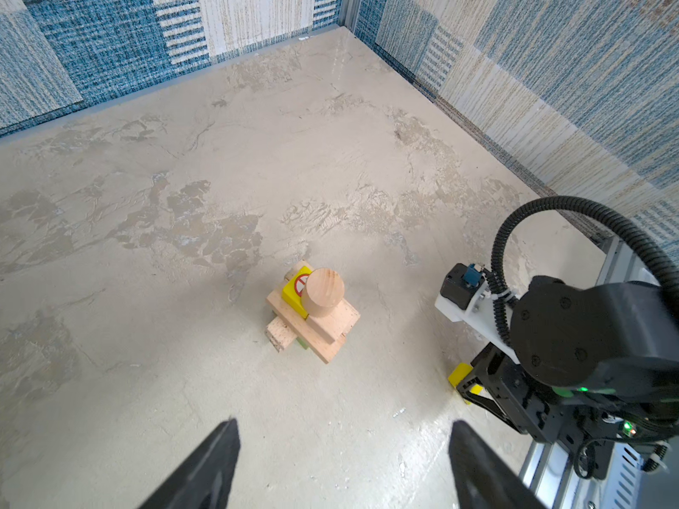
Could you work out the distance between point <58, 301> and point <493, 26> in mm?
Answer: That's roughly 740 millimeters.
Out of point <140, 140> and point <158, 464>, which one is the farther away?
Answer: Probably point <140, 140>.
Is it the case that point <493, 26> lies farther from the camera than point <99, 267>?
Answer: yep
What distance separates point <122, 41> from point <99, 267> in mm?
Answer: ~320 millimeters
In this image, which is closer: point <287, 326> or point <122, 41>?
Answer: That would be point <287, 326>.
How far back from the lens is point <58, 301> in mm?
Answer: It's about 308 millimeters away.
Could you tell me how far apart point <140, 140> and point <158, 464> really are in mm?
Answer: They're about 379 millimeters apart.
